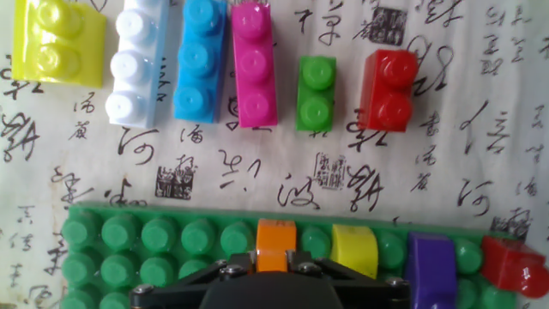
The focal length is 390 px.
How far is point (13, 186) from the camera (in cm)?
34.2
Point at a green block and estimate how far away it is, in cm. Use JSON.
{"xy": [317, 67], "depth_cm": 30.4}
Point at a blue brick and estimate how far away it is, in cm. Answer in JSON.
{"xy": [202, 51], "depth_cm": 28.2}
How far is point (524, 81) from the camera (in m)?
0.346
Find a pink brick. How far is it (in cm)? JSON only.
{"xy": [252, 29], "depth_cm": 28.2}
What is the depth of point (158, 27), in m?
0.318
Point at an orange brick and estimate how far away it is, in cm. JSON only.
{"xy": [277, 232], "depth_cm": 30.8}
